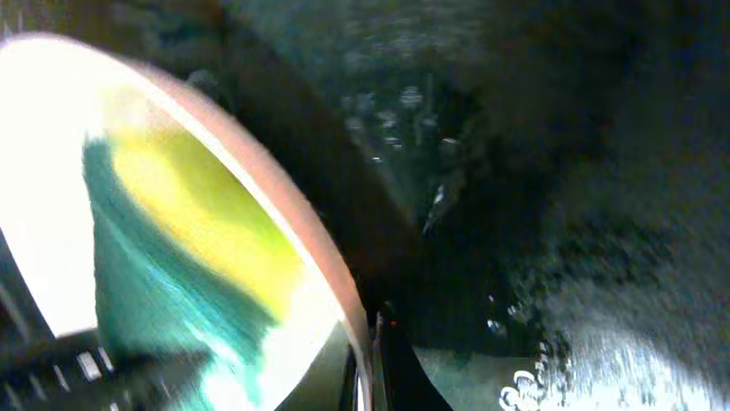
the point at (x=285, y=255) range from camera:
4.2 in
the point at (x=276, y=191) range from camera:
3.7 in
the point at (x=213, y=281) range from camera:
5.2 in
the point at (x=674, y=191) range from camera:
2.3 in
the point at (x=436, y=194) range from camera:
3.1 in
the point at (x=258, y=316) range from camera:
4.9 in
